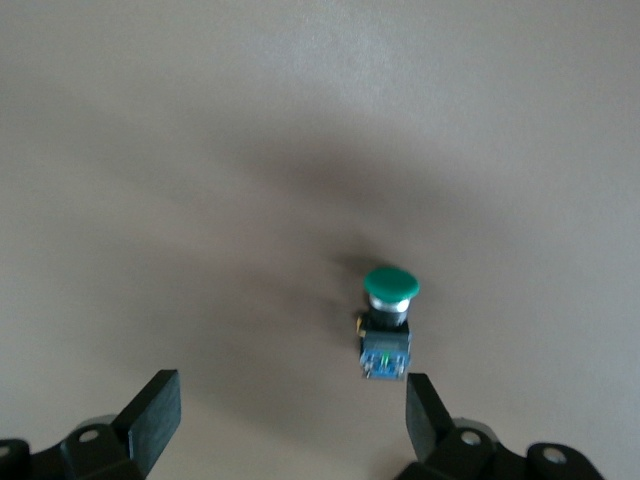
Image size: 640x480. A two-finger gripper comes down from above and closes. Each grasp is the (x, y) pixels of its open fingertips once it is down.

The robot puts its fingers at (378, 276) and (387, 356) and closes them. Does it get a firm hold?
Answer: No

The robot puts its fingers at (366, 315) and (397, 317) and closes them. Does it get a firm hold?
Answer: No

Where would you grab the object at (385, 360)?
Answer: [[343, 313], [421, 319]]

